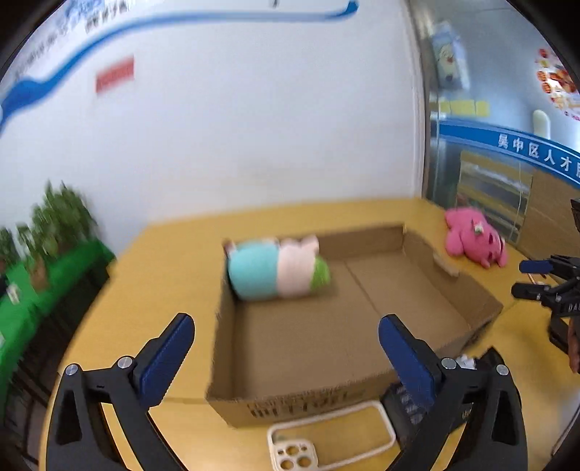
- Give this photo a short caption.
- Robot gripper above a cluttered table
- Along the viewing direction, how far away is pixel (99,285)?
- about 0.852 m
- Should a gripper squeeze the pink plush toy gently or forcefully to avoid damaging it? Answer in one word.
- Gently
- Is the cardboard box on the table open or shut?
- The cardboard box is open at the top.
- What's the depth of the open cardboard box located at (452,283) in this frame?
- about 0.348 m
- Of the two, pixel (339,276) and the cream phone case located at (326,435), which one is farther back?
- pixel (339,276)
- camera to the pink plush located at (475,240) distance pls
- about 0.438 m
